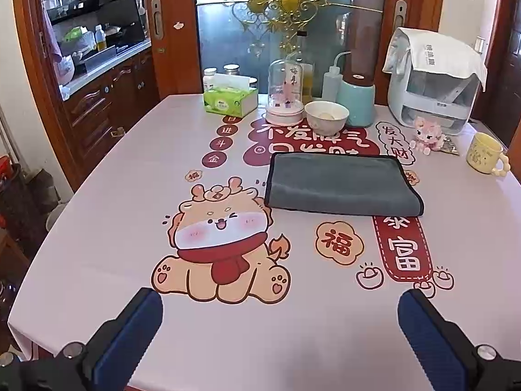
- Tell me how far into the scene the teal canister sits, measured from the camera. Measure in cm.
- I'd estimate 67.0 centimeters.
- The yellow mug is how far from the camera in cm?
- Approximately 57.2 centimeters.
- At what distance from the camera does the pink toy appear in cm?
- It's roughly 63.4 centimeters from the lens.
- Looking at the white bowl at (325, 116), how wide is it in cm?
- 9.6 centimeters, roughly.
